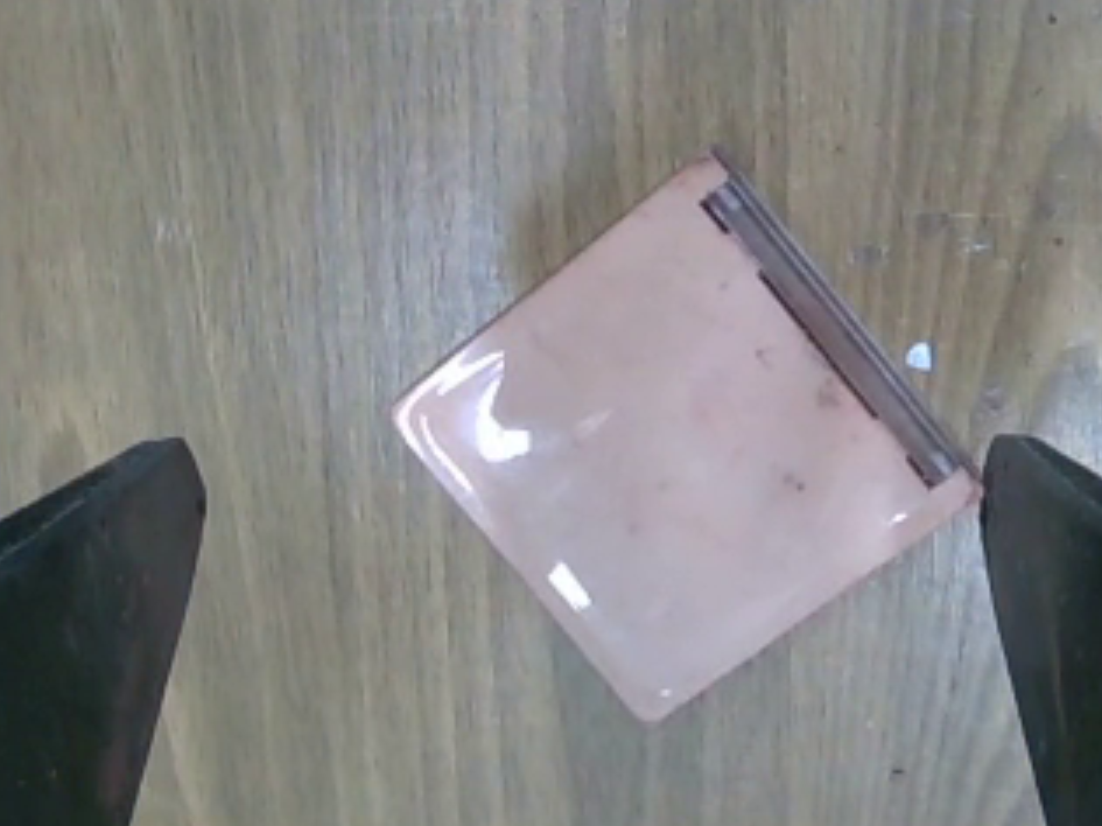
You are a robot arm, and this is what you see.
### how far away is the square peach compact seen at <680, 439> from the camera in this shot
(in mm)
211 mm.

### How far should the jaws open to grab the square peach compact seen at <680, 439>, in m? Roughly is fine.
Just about 0.07 m.

